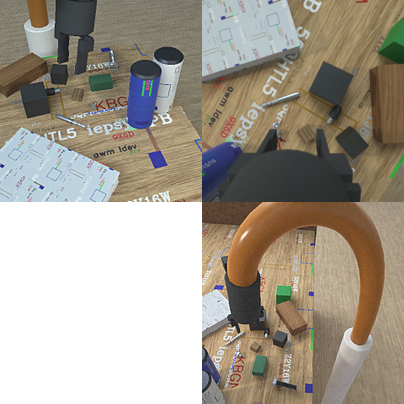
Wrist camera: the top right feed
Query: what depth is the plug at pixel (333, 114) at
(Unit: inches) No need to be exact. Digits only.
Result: 9
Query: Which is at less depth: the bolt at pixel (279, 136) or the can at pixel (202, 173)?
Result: can
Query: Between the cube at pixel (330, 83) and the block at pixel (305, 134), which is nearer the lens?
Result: cube
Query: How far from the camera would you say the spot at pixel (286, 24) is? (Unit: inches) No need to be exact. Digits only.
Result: 9
